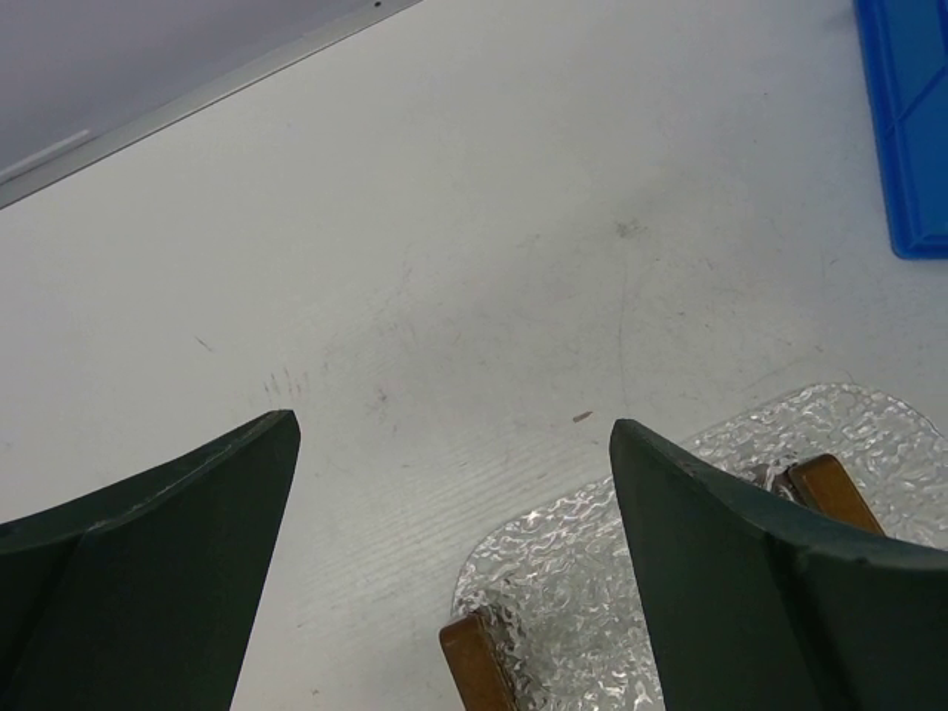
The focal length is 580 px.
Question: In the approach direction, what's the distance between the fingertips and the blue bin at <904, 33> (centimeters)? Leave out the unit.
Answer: 30.2

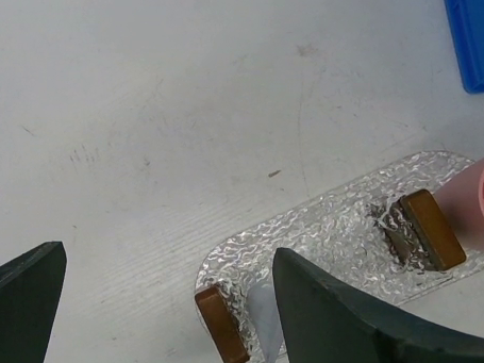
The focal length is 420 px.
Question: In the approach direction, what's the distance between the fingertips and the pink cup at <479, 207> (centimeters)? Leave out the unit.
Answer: 9.5

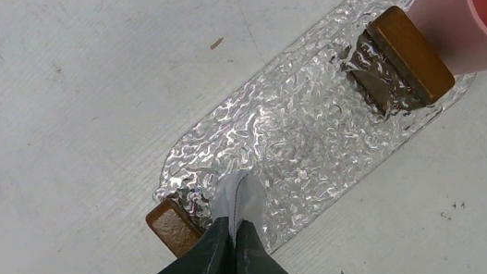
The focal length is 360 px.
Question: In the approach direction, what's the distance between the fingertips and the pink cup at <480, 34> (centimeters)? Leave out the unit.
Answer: 9.8

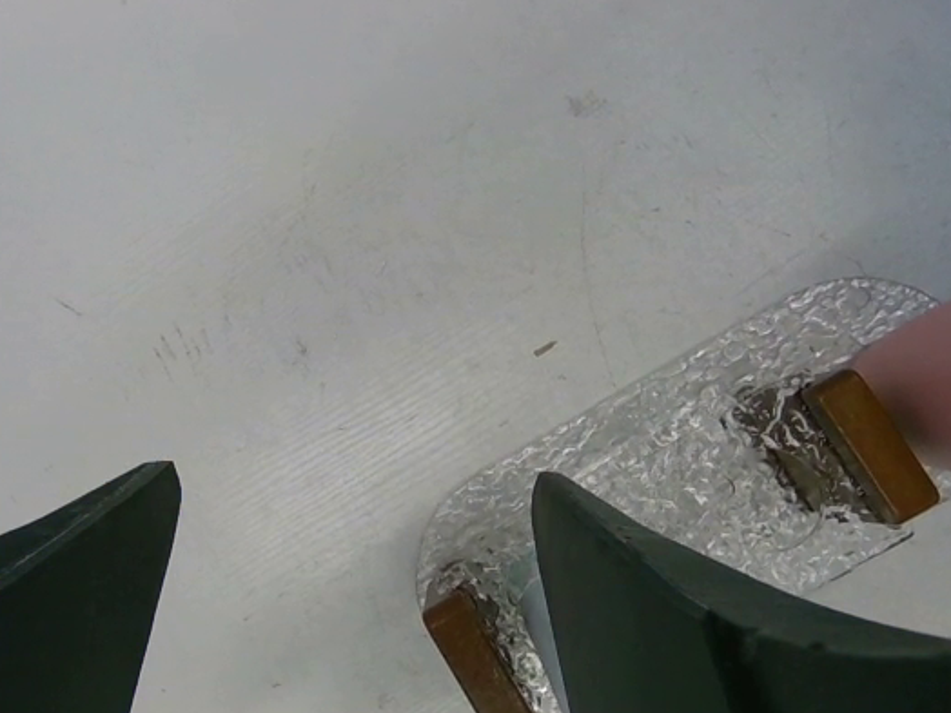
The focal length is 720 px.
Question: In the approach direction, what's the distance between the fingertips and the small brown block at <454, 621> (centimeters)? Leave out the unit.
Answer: 2.9

